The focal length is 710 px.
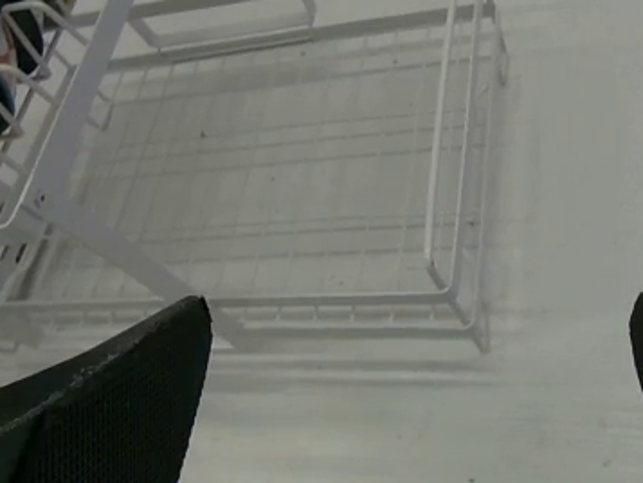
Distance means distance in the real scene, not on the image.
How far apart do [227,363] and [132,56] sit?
1.152ft

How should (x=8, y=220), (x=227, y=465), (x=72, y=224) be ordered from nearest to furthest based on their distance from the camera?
(x=8, y=220) < (x=72, y=224) < (x=227, y=465)

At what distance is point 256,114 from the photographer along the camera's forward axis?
2.085 ft

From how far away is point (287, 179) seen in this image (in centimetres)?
58.6

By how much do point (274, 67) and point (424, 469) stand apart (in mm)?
386

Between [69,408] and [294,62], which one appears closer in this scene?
[69,408]

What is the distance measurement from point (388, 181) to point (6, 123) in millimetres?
278

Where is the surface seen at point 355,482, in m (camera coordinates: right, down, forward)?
(0.022, 0.150, 0.449)

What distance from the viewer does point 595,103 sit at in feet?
1.654

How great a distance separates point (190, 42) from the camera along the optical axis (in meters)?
0.716

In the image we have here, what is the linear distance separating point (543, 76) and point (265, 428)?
1.088ft

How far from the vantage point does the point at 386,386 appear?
18.48 inches

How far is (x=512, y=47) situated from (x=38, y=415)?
1.751 feet

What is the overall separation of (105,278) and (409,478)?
12.28 inches

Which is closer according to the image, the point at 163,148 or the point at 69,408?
the point at 69,408

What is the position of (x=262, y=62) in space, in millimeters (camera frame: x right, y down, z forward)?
(-54, -166, 665)

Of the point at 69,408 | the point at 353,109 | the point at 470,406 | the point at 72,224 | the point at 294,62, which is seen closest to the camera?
the point at 69,408

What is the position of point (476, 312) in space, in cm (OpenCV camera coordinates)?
(10.1, 4.6, 45.5)

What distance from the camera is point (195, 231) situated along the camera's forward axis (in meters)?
0.598

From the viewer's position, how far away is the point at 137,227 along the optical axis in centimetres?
62.5

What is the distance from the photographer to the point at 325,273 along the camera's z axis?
530 mm

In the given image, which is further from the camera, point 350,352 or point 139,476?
point 350,352

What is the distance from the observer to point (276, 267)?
21.60 inches
